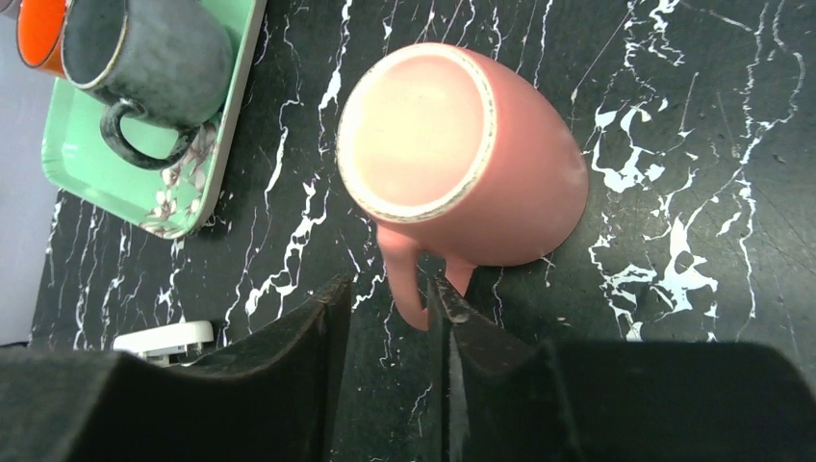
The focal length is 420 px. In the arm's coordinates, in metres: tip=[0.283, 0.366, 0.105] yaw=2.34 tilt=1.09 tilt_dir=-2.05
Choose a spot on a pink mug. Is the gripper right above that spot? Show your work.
Pink mug: pixel (463, 166)
Where the gripper would land: (397, 284)
Offset right in the picture ≈ 0.036 m
Offset up in the picture ≈ 0.035 m
Picture right, in the arm's axes = (cos(yaw), sin(yaw)) = (cos(2.34), sin(2.34)) = (-0.696, 0.718)
Picture up, in the arm's axes = (-sin(yaw), cos(yaw)) = (-0.718, -0.696)
Move = offset right · picture right + offset up · picture up = 0.036 · (-0.696, 0.718) + 0.035 · (-0.718, -0.696) = (-0.050, 0.001) m
Goal = tip + move = (0.283, 0.366) + (-0.050, 0.001) = (0.233, 0.367) m
Distance to move = √((-0.050)² + 0.001²) = 0.050 m
Lined up (within 0.02 m)? 0.050 ≥ 0.02, so no
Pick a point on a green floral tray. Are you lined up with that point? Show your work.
Green floral tray: pixel (165, 199)
Where the gripper would land: (397, 284)
Offset right in the picture ≈ -0.281 m
Offset up in the picture ≈ 0.077 m
Picture right, in the arm's axes = (cos(yaw), sin(yaw)) = (cos(2.34), sin(2.34)) = (-0.696, 0.718)
Picture up, in the arm's axes = (-sin(yaw), cos(yaw)) = (-0.718, -0.696)
Move = offset right · picture right + offset up · picture up = -0.281 · (-0.696, 0.718) + 0.077 · (-0.718, -0.696) = (0.140, -0.255) m
Goal = tip + move = (0.283, 0.366) + (0.140, -0.255) = (0.423, 0.111) m
Distance to move = √(0.140² + (-0.255)²) = 0.291 m
Lined up (within 0.02 m)? 0.291 ≥ 0.02, so no
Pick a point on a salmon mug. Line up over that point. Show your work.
Salmon mug: pixel (43, 33)
Where the gripper would land: (397, 284)
Offset right in the picture ≈ -0.328 m
Offset up in the picture ≈ 0.205 m
Picture right, in the arm's axes = (cos(yaw), sin(yaw)) = (cos(2.34), sin(2.34)) = (-0.696, 0.718)
Picture up, in the arm's axes = (-sin(yaw), cos(yaw)) = (-0.718, -0.696)
Move = offset right · picture right + offset up · picture up = -0.328 · (-0.696, 0.718) + 0.205 · (-0.718, -0.696) = (0.081, -0.378) m
Goal = tip + move = (0.283, 0.366) + (0.081, -0.378) = (0.364, -0.012) m
Distance to move = √(0.081² + (-0.378)²) = 0.387 m
Already lined up (within 0.02 m)? 0.387 ≥ 0.02, so no
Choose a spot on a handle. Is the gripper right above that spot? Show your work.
Handle: pixel (126, 108)
Where the gripper would land: (397, 284)
Offset right in the picture ≈ -0.206 m
Offset up in the picture ≈ 0.116 m
Picture right, in the arm's axes = (cos(yaw), sin(yaw)) = (cos(2.34), sin(2.34)) = (-0.696, 0.718)
Picture up, in the arm's axes = (-sin(yaw), cos(yaw)) = (-0.718, -0.696)
Move = offset right · picture right + offset up · picture up = -0.206 · (-0.696, 0.718) + 0.116 · (-0.718, -0.696) = (0.060, -0.229) m
Goal = tip + move = (0.283, 0.366) + (0.060, -0.229) = (0.343, 0.137) m
Distance to move = √(0.060² + (-0.229)²) = 0.237 m
Lined up (within 0.02 m)? 0.237 ≥ 0.02, so no
